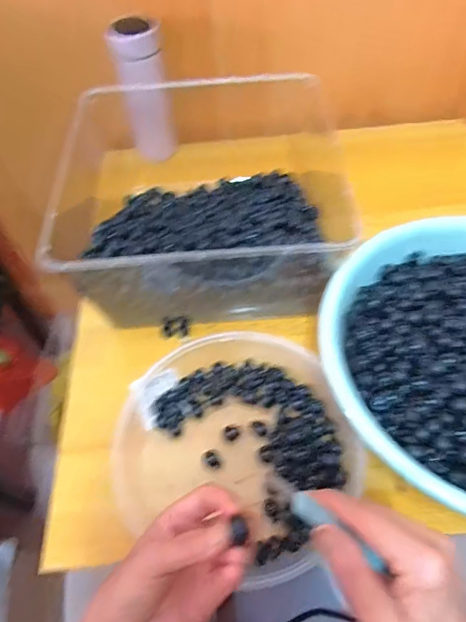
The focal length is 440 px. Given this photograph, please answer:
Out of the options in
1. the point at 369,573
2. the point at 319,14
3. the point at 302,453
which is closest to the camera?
the point at 369,573

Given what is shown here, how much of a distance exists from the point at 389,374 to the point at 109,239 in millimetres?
339

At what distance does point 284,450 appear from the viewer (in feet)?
1.385

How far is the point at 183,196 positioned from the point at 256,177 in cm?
11.3

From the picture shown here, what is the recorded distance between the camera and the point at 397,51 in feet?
2.207

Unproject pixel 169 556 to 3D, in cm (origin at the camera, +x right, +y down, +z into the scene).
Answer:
(-3.7, 14.4, 25.6)

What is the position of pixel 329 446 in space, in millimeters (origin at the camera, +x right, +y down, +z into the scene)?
(94, 132, 427)

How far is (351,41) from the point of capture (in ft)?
2.170

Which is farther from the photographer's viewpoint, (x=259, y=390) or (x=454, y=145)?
(x=454, y=145)

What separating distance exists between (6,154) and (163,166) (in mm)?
423

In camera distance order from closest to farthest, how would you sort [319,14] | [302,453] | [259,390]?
[302,453] → [259,390] → [319,14]

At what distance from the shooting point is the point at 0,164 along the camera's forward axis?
0.893 m

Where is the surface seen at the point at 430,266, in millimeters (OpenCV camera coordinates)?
(216, -48, 476)

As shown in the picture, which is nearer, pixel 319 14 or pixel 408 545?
pixel 408 545

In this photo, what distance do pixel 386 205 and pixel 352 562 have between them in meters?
0.491

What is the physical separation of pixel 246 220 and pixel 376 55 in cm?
37.0

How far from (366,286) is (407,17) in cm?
46.1

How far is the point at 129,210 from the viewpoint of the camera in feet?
1.976

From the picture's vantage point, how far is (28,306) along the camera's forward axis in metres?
1.012

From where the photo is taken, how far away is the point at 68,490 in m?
0.421

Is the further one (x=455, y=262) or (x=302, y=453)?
(x=455, y=262)

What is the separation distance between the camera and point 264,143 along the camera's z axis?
719 mm

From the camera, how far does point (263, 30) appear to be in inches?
24.99
